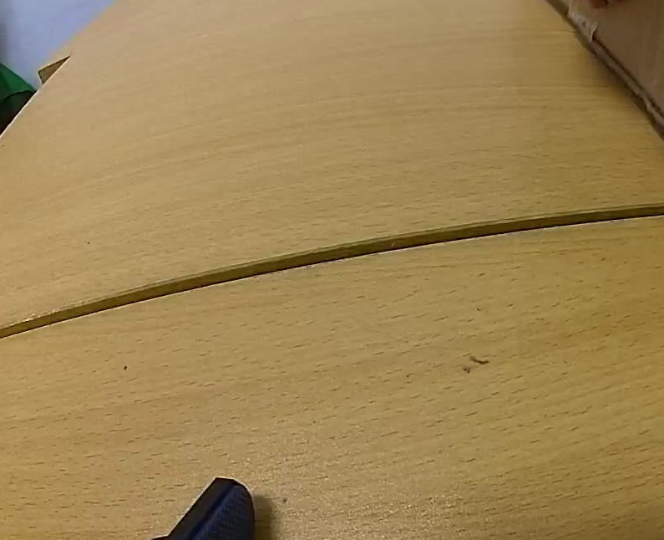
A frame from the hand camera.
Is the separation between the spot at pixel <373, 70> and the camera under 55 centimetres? Yes
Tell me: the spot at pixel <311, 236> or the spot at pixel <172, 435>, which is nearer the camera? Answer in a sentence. In this photo, of the spot at pixel <311, 236> and the spot at pixel <172, 435>, the one closer to the camera is the spot at pixel <172, 435>.
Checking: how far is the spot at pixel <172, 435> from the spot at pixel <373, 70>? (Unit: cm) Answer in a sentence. Taking depth into account, the spot at pixel <172, 435> and the spot at pixel <373, 70> are 23.1 centimetres apart.
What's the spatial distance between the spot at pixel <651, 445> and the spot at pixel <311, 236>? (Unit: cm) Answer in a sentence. The straight-line distance between the spot at pixel <651, 445> and the spot at pixel <311, 236> is 14.2 centimetres.
